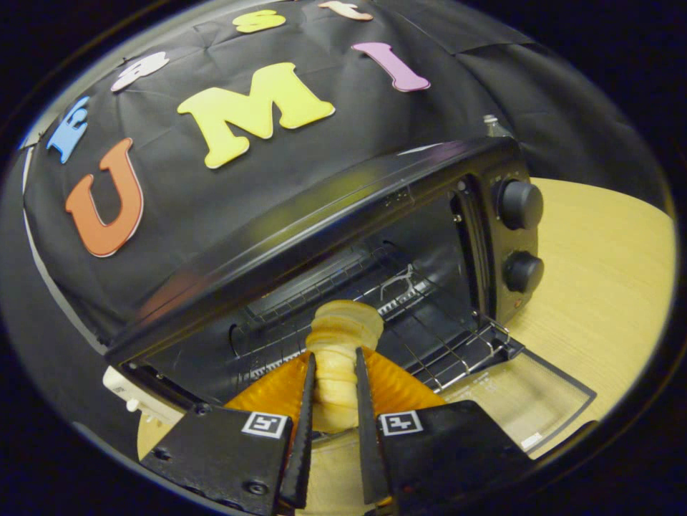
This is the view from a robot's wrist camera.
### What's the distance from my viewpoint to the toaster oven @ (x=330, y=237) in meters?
The camera is 0.100 meters from the toaster oven @ (x=330, y=237).

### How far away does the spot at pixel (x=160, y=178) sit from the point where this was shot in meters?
Looks like 0.381 meters.

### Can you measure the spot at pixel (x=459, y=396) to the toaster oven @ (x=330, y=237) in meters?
roughly 0.171 meters

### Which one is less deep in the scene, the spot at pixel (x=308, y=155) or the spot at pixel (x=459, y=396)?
The spot at pixel (x=459, y=396).

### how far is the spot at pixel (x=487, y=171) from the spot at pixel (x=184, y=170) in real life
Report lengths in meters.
It's about 0.567 meters.

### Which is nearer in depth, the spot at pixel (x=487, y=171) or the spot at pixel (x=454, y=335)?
The closer one is the spot at pixel (x=487, y=171).

